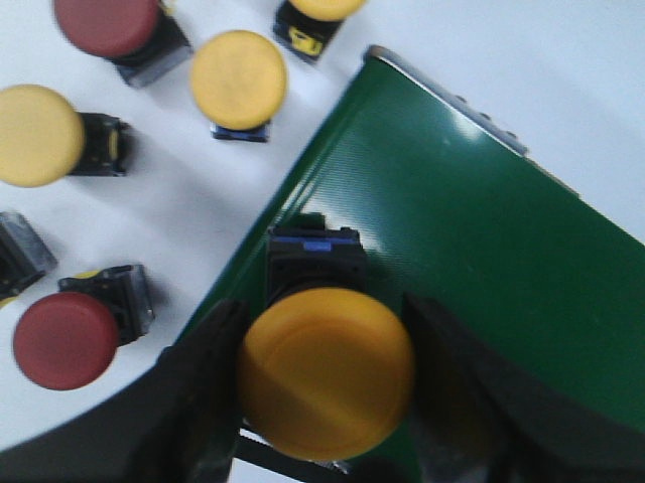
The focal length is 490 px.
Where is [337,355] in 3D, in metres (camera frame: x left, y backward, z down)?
(-0.003, -0.101, 0.028)

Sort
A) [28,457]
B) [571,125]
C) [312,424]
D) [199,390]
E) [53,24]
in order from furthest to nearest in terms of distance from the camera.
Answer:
[571,125], [53,24], [312,424], [199,390], [28,457]

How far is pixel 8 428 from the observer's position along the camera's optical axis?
0.866 feet

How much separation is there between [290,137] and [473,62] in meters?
0.111

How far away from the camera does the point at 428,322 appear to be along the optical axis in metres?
0.107

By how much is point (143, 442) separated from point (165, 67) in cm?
22.2

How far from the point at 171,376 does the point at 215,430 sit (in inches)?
0.69

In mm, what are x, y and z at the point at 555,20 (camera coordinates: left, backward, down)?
(-132, -282, -113)

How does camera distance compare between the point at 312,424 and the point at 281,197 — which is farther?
the point at 281,197

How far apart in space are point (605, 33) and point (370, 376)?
0.277 meters

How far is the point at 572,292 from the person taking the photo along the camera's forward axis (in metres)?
0.218

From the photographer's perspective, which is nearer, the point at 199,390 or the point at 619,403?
the point at 199,390

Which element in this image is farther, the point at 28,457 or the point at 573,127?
the point at 573,127

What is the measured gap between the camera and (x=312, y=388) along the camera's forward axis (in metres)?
0.101

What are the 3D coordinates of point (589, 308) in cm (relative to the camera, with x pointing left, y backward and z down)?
(-11.7, -21.9, 3.9)

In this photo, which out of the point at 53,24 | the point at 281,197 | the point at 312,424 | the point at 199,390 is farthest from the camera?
the point at 53,24

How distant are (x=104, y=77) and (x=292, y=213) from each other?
5.28 inches

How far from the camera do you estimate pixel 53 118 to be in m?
0.185

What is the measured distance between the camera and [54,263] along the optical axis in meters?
0.258

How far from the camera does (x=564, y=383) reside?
22.0cm

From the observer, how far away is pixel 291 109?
0.269 m

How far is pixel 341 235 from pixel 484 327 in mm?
99

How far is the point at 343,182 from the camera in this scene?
0.667 feet
